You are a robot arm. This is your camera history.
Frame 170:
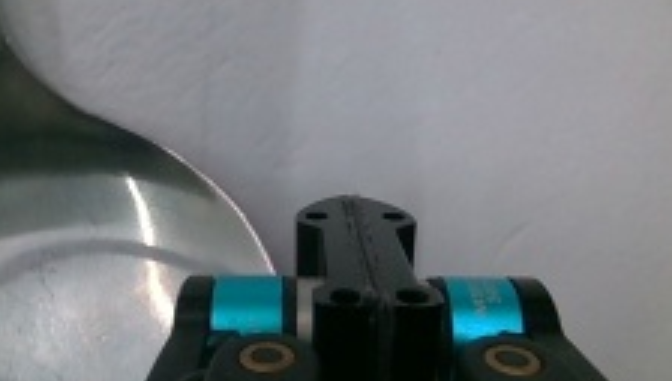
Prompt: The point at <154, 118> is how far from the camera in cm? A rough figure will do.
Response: 12 centimetres

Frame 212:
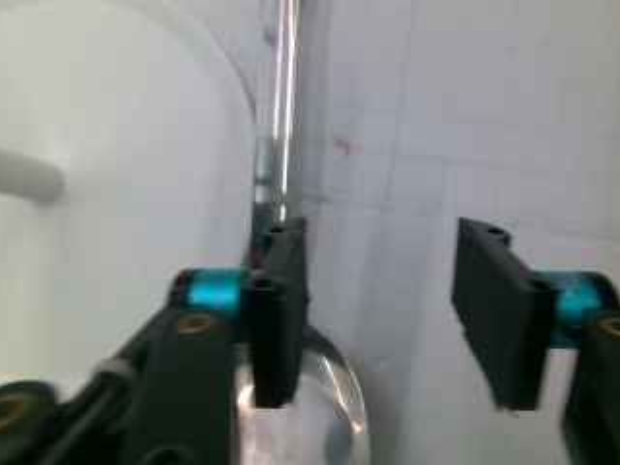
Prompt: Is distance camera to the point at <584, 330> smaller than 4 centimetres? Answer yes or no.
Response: no

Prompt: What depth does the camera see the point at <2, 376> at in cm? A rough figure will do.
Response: 20 centimetres

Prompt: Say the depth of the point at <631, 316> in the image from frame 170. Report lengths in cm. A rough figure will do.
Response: 13 centimetres

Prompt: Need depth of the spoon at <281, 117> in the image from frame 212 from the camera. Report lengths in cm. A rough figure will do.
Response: 20 centimetres

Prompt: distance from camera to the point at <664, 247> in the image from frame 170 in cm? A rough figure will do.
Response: 13 centimetres

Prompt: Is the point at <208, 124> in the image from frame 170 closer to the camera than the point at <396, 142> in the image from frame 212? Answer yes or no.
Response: yes

